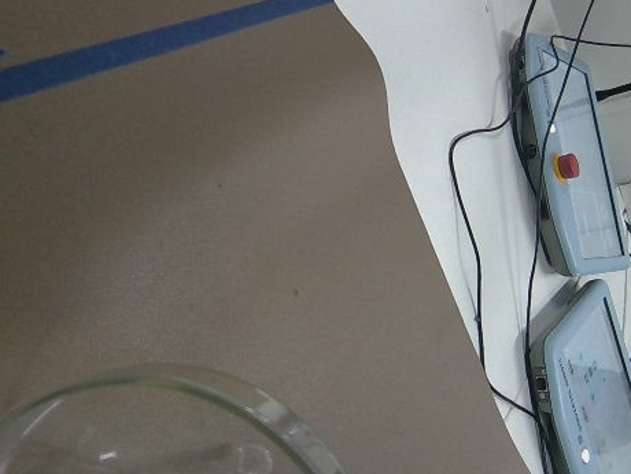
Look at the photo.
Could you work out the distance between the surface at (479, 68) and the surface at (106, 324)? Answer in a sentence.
The vector from the surface at (479, 68) to the surface at (106, 324) has a length of 58 cm.
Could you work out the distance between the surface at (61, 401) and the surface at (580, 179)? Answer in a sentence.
The vector from the surface at (61, 401) to the surface at (580, 179) has a length of 73 cm.
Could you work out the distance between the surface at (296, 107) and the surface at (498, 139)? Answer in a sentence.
The vector from the surface at (296, 107) to the surface at (498, 139) has a length of 45 cm.
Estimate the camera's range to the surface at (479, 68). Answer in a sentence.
Seen from the camera, the surface at (479, 68) lies at a depth of 69 cm.
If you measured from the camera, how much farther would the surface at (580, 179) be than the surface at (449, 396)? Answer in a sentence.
The depth of the surface at (580, 179) minus the depth of the surface at (449, 396) comes out to 44 cm.
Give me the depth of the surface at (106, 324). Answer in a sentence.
From the viewpoint of this photo, the surface at (106, 324) is 22 cm away.
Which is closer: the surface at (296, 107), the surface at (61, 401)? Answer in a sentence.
Of the surface at (296, 107) and the surface at (61, 401), the camera is closer to the surface at (61, 401).
